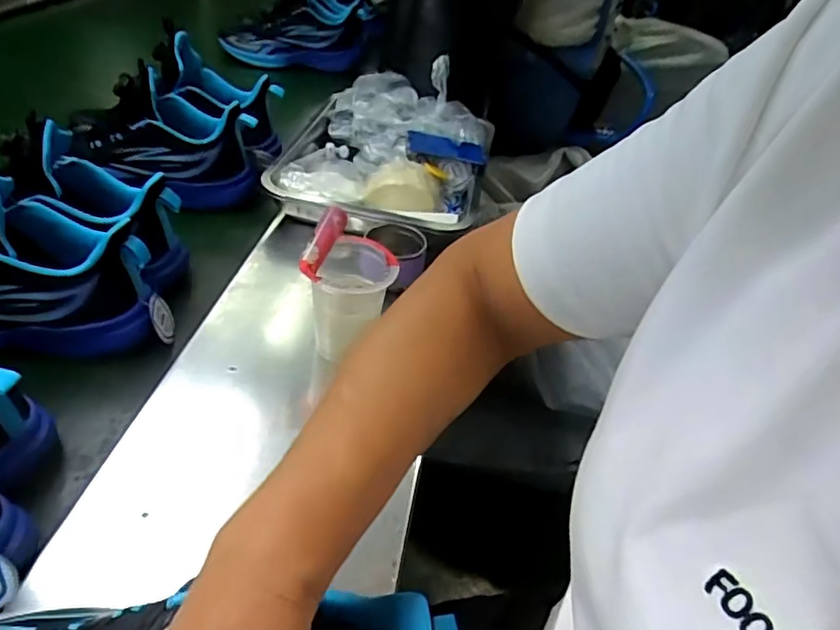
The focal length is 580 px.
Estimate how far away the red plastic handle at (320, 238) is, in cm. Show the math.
Edge pixels: (341, 208), (305, 275)
True span: about 6.6 cm
Span in the image = sqrt((341 - 305)^2 + (275 - 208)^2) = 76 px
Depth = focal length * true span / span in the image = 580 * 6.6 / 76 = 50.4 cm
